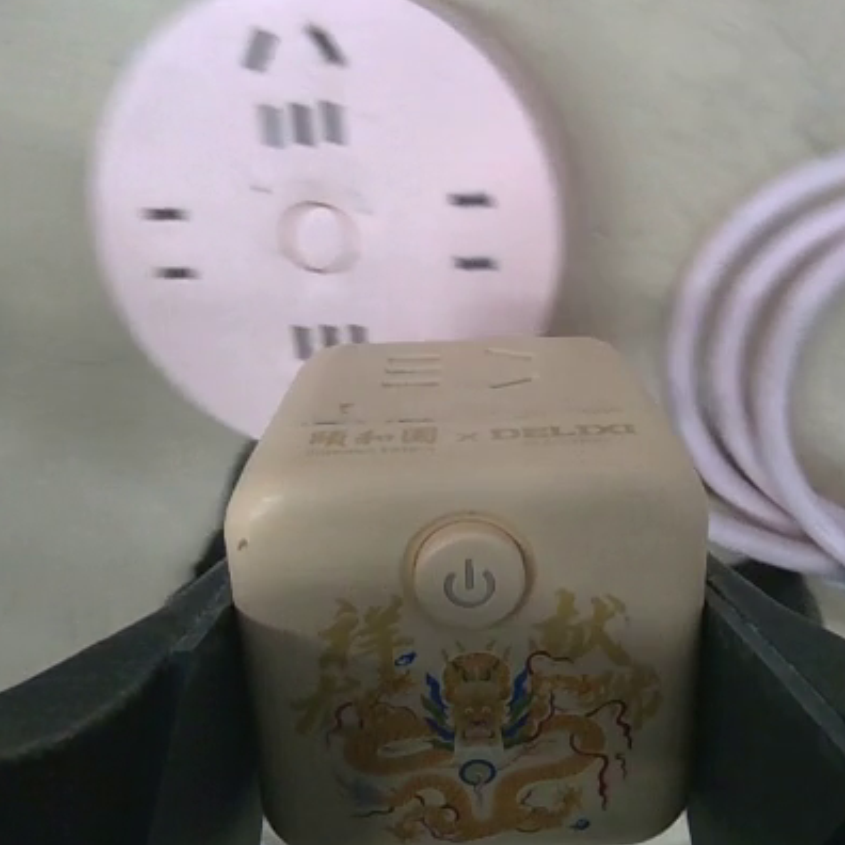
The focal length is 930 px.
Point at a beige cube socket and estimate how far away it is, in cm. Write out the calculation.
Location: (464, 617)
Endpoints: (238, 606), (703, 585)
Span in pixels = √((703 − 238)² + (606 − 585)²) = 465 px
Physical span ≈ 5.4 cm
Depth = focal length × physical span ÷ span in pixels = 930 × 5.4 ÷ 465 = 10.8 cm
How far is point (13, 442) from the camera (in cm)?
25.7
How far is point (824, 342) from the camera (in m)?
0.210
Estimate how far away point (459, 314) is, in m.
0.192
